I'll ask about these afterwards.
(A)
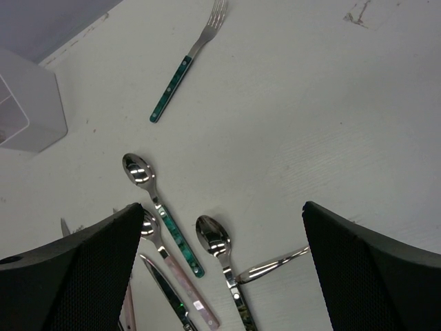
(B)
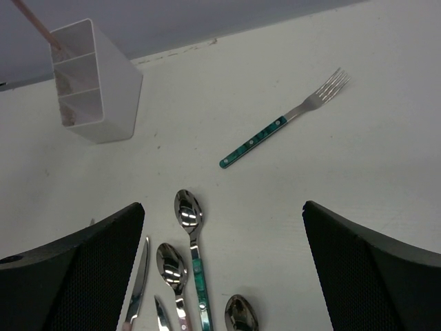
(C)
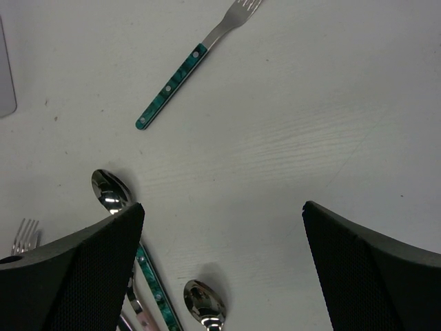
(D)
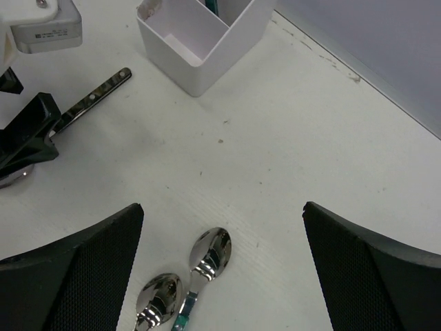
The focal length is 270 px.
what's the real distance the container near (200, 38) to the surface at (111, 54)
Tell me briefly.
roughly 0.121 m
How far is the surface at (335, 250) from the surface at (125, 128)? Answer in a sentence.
I'd say 0.287 m.
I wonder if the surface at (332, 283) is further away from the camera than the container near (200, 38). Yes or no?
No
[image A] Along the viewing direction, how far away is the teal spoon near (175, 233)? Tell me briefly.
Estimated at 0.384 m.
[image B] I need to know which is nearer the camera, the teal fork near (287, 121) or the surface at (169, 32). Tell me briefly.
Should be the teal fork near (287, 121).
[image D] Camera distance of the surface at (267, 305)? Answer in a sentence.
The surface at (267, 305) sits about 0.301 m away.
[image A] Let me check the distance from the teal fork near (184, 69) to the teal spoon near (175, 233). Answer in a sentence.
My estimate is 0.244 m.
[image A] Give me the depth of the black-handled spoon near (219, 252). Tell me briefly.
Roughly 0.351 m.
